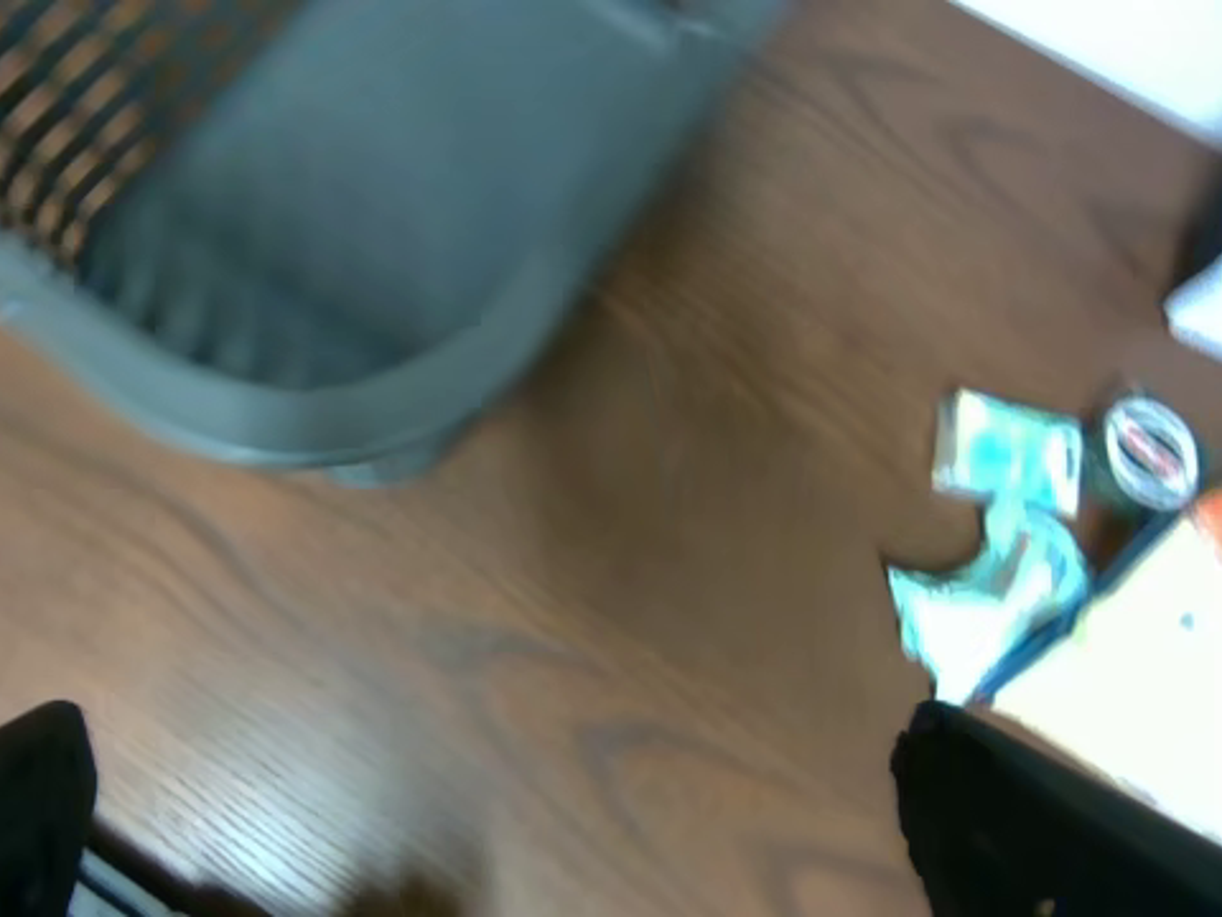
**Question:** The teal wipes packet seen at (1004,444) length?
**Answer:** around 8.0 cm

**Question:** How far is the teal wipes packet seen at (1004,444) from me, looking through this camera?
**Answer:** around 46.5 cm

